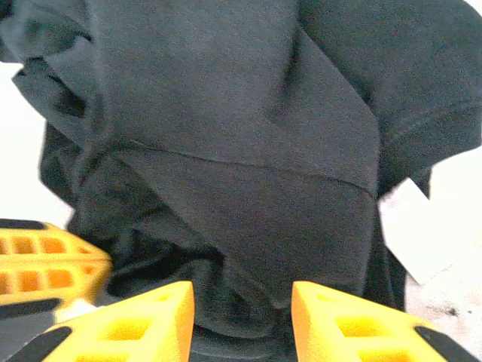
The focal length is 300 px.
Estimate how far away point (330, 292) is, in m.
0.082
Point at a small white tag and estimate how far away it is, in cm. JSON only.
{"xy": [422, 237], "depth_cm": 15.2}
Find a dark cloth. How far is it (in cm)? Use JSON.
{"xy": [228, 139], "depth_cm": 12.2}
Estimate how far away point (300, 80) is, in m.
0.126
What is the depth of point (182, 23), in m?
0.129
